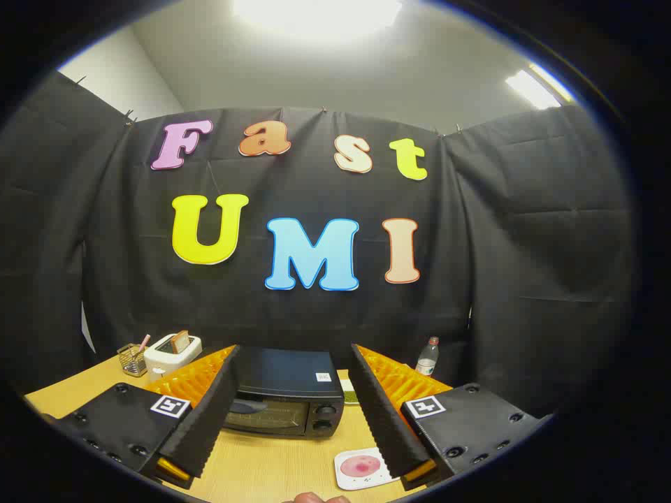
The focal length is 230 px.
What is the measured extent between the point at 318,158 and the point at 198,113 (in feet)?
2.236

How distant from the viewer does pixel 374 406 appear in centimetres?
8.2

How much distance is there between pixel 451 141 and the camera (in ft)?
3.163

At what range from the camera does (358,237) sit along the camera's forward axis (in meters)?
0.847

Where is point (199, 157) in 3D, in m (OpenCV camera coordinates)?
(-0.543, -0.457, 0.727)

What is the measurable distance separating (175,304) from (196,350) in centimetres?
27.2

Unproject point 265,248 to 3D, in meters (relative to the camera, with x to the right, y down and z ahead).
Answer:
(-0.243, -0.013, 0.765)

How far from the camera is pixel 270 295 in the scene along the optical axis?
29.63 inches

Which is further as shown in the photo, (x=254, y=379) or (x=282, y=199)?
(x=282, y=199)

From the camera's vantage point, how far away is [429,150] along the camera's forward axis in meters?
0.977

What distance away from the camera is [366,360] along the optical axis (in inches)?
4.77

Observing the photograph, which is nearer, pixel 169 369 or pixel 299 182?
pixel 169 369

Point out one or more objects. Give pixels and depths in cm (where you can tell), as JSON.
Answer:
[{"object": "wire basket", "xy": [131, 359]}, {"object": "wooden table", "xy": [268, 467]}, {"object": "toaster oven", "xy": [283, 393], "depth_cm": 31.6}, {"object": "white plate", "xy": [362, 467]}, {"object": "white toaster", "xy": [166, 354], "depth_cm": 39.2}, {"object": "water bottle", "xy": [428, 355]}]

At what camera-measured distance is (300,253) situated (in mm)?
792

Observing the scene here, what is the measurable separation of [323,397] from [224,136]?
1076mm

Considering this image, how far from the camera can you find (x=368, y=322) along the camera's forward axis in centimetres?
82.7

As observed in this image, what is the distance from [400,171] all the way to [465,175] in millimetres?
361

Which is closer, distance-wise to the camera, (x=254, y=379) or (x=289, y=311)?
(x=254, y=379)
